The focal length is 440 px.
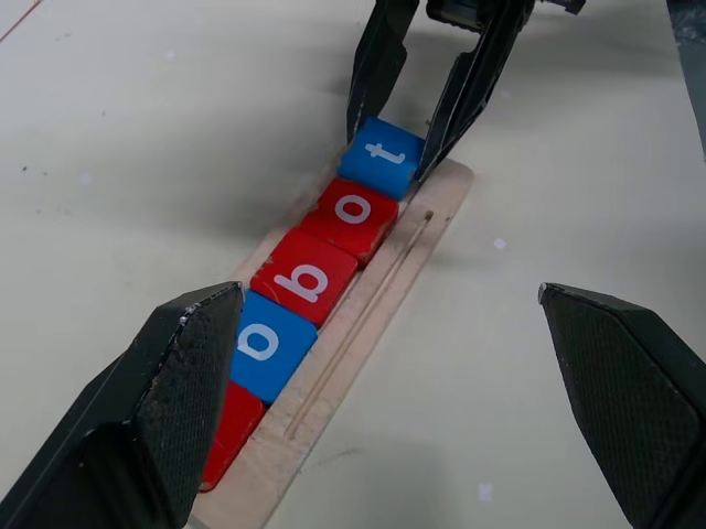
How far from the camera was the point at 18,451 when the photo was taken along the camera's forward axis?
0.142 metres

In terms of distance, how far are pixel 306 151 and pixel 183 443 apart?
163 mm

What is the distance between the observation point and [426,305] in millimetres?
170

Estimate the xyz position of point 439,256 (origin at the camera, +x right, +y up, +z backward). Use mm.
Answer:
(36, 4, -182)

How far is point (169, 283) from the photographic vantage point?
6.89 inches

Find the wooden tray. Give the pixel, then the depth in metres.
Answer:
(365, 331), 0.164 metres

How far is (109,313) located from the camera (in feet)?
0.550

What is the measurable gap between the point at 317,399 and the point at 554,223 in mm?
126

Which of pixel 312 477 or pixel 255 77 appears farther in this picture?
pixel 255 77

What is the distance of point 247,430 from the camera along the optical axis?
5.56 inches

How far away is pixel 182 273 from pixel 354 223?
0.240 ft

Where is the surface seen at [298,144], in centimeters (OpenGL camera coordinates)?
(-2.7, 5.9, -21.2)

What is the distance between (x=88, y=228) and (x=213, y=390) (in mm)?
141

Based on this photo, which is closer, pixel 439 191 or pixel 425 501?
pixel 425 501

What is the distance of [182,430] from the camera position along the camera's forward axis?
70 millimetres

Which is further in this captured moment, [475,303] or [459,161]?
[459,161]

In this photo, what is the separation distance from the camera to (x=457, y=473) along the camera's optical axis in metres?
0.140

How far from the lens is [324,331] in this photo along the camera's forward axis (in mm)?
162
